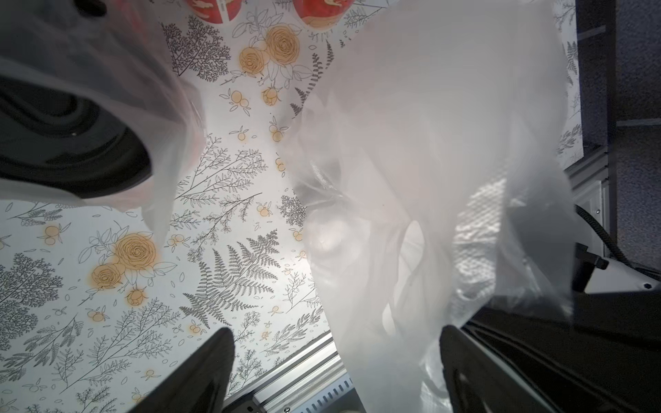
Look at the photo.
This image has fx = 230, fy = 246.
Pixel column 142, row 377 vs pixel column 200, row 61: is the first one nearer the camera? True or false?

false

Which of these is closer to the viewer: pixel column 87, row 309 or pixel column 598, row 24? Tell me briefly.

Pixel column 87, row 309 is nearer the lens.

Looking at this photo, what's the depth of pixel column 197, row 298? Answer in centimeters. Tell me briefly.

That's 31.2cm.

